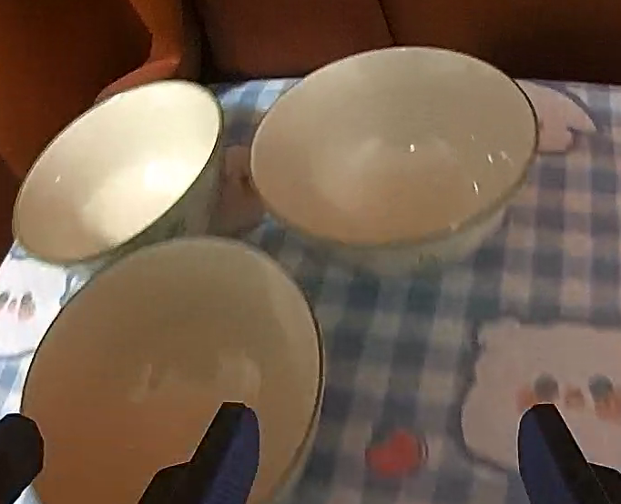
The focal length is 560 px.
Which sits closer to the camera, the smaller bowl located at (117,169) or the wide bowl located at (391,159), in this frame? the wide bowl
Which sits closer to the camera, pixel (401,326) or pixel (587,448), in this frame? pixel (587,448)
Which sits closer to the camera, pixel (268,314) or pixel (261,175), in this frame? pixel (268,314)
